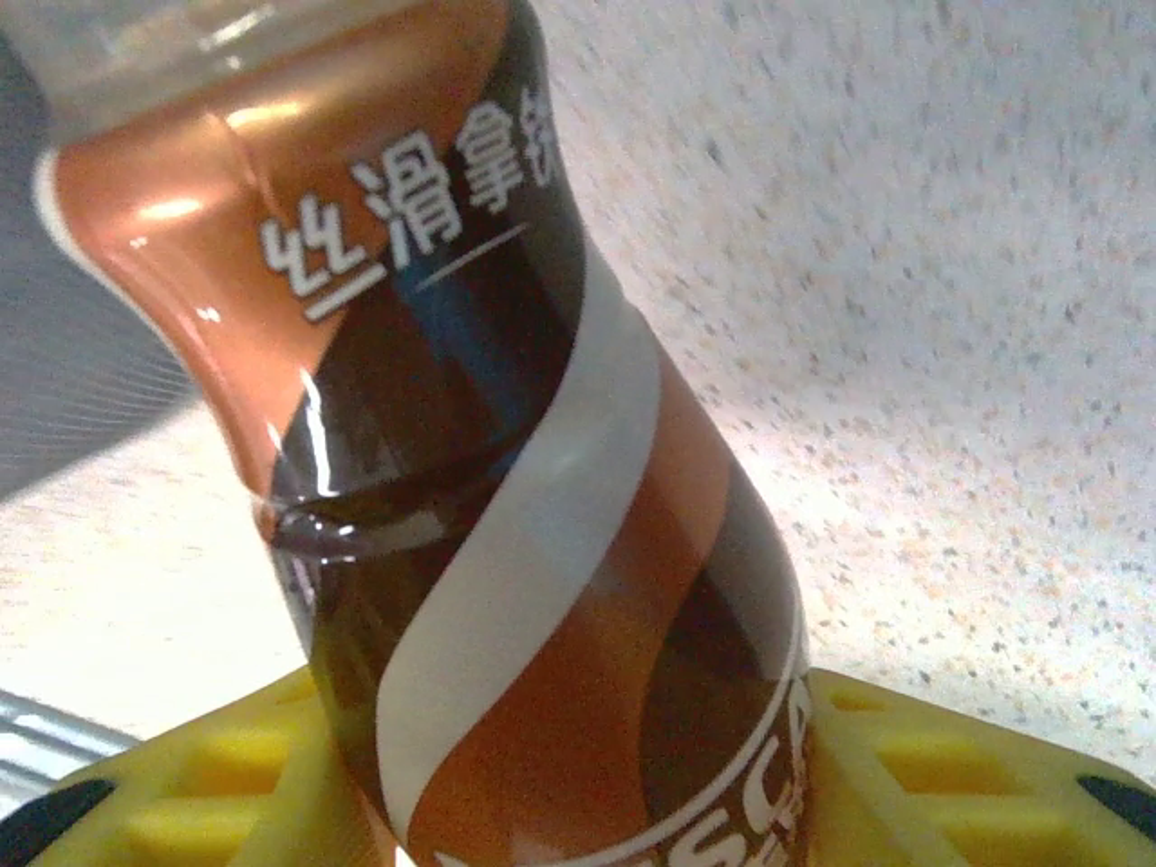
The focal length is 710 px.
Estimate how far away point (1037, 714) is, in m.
0.21
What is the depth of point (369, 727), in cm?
6.2
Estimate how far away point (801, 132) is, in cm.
17.6
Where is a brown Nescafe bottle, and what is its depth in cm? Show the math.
Pixel: (535, 573)
Edge pixels: (257, 502), (642, 321)
Size in the image = √((642 − 257)² + (502 − 321)²) = 425 px
True size ≈ 3.7 cm
Depth = focal length × true size / size in the image = 710 × 3.7 / 425 = 6.2 cm
